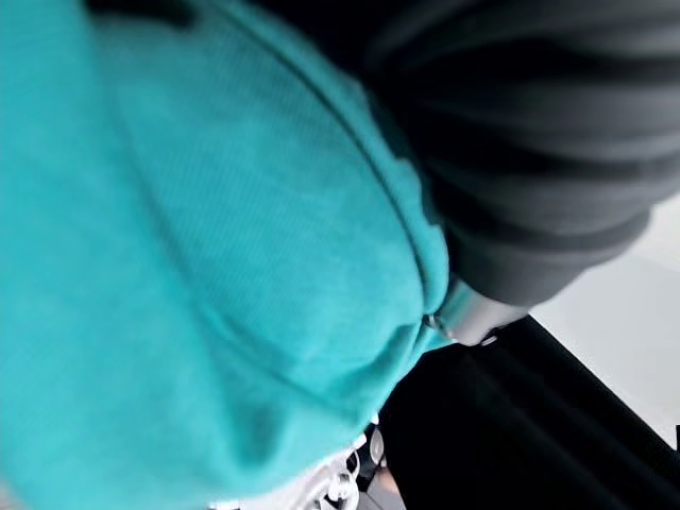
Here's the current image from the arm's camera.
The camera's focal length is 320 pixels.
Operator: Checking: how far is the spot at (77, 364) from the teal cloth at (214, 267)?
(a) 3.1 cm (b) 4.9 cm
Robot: a
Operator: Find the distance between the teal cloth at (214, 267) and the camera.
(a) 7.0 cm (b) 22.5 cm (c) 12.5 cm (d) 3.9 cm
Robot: a
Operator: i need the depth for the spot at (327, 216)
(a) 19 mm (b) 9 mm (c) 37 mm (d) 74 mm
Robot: d
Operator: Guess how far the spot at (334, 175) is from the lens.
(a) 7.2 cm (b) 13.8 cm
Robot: a
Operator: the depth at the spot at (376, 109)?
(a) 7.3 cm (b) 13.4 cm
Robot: a
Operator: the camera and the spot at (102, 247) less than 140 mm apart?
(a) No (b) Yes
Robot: b
